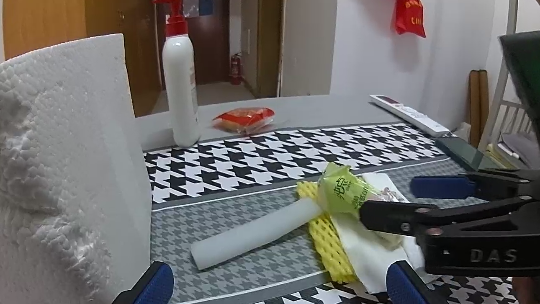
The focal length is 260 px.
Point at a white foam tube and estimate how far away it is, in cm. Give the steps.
Position in the image: (261, 231)
Opposite edges: (252, 221), (262, 245)
Apparent size = sqrt((262 - 252)**2 + (245 - 221)**2) = 26 px
Actual size ~ 2.1 cm
Depth = focal length * actual size / apparent size = 260 * 2.1 / 26 = 21.0 cm
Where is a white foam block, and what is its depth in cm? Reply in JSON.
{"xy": [73, 233], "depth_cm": 7.1}
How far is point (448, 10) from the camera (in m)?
1.172
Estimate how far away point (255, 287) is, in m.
0.169
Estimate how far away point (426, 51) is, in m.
1.331
